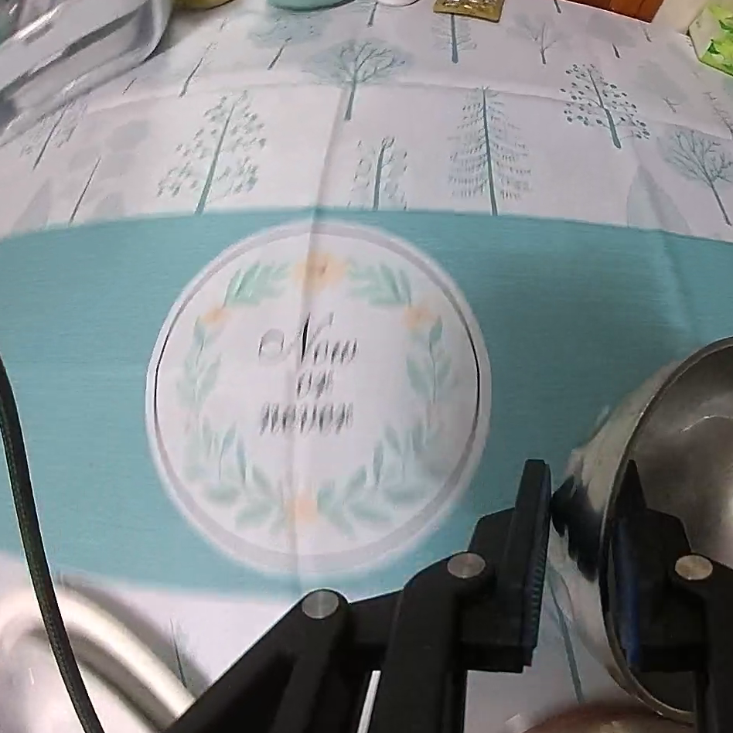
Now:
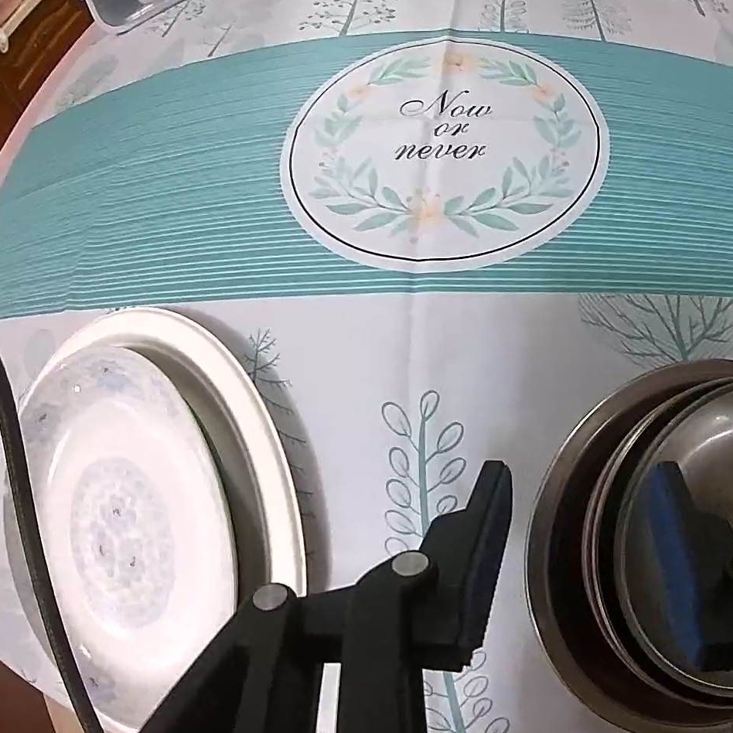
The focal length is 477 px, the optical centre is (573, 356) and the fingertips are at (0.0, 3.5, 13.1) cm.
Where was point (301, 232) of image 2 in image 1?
[182, 519]
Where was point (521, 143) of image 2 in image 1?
[392, 400]
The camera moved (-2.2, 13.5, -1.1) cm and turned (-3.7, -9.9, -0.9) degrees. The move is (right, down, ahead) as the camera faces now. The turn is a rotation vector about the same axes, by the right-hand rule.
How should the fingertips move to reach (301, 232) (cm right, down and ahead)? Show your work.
In image 1: (182, 519)
Lens distortion: too large to triangulate
Depth ≈ 21.8 cm
Right of the camera ≈ -14.5 cm
Down from the camera ≈ -6.6 cm
Offset = (right, down, depth) - fingertips = (-14.5, -6.6, 21.8) - (0.0, 3.5, 13.1) = (-14.5, -10.1, 8.7) cm
Between the fingers? no
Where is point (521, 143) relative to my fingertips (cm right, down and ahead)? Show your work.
In image 1: (392, 400)
Lens distortion: too large to triangulate
Depth ≈ 26.4 cm
Right of the camera ≈ -3.1 cm
Down from the camera ≈ -12.8 cm
Offset = (right, down, depth) - fingertips = (-3.1, -12.8, 26.4) - (0.0, 3.5, 13.1) = (-3.1, -16.3, 13.3) cm
Between the fingers? no
